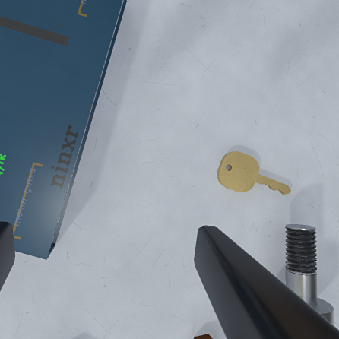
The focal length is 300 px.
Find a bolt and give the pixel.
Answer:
(304,268)

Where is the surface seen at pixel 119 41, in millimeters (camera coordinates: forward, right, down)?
(186, -32, -81)

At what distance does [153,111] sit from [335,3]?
140 millimetres

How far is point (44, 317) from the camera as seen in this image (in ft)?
0.561

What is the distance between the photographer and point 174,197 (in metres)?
0.192

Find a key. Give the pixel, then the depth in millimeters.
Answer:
[245,174], 199 millimeters

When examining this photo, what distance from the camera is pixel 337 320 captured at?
0.215 m

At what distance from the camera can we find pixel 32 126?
143 mm

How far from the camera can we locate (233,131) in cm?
20.2

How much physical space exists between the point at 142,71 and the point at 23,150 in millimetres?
90

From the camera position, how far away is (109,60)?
7.24 inches

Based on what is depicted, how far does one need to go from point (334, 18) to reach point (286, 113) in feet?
0.234

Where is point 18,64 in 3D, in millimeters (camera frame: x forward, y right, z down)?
(142, -78, -55)

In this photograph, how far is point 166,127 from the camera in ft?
0.629

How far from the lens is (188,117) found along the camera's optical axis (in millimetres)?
195
